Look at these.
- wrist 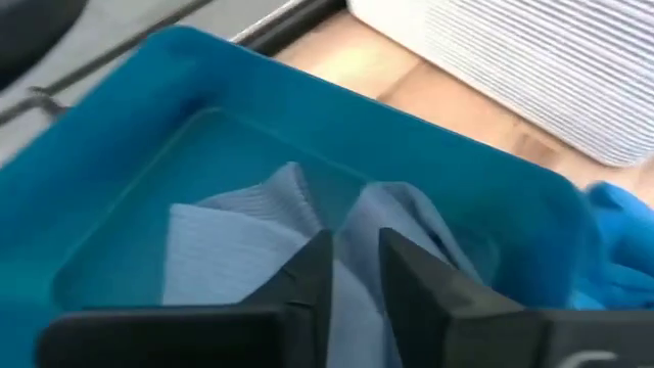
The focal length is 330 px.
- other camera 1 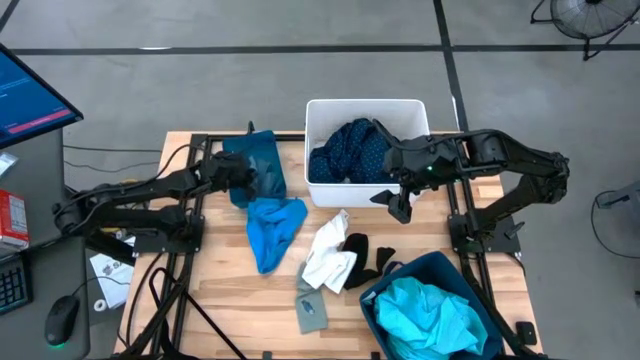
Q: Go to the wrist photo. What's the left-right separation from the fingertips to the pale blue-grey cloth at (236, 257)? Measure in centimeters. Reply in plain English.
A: The horizontal offset in the image from the tool tip to the pale blue-grey cloth at (236, 257) is 6.2 cm to the left.
